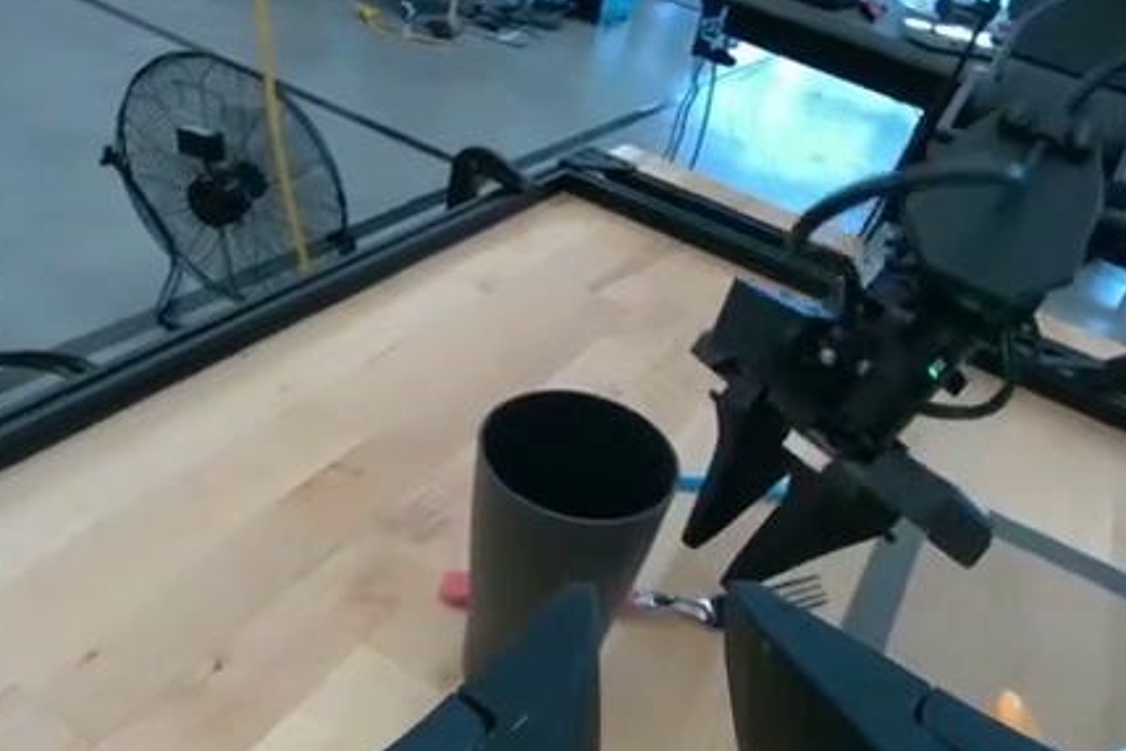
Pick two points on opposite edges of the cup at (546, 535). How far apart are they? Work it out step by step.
Actual span ~ 6.7 cm
Endpoints: (470, 530), (651, 542)
Apparent span = sqrt((651 - 470)**2 + (542 - 530)**2) = 181 px
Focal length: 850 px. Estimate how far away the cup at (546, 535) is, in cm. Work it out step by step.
Distance = focal length * actual span / apparent span = 850 * 6.7 / 181 = 31.5 cm
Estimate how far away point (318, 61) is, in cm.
365.2
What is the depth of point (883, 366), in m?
0.369
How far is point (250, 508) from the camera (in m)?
0.440
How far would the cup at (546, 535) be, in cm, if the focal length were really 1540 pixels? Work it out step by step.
Distance = focal length * actual span / apparent span = 1540 * 6.7 / 181 = 57.0 cm
